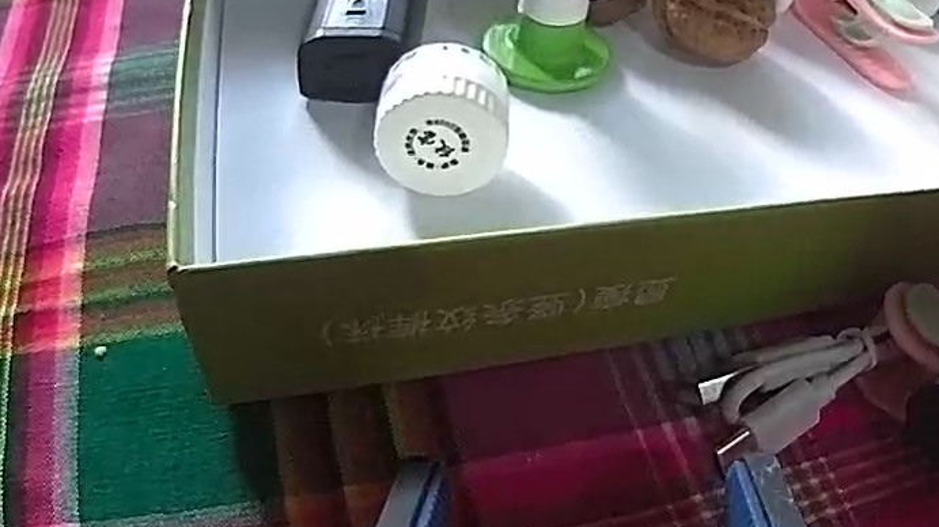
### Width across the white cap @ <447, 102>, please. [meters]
about 0.026 m

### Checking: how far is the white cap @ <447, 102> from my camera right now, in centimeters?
about 15.5 cm

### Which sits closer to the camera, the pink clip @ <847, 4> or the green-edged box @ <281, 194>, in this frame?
the green-edged box

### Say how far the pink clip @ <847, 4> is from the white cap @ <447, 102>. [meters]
about 0.139 m

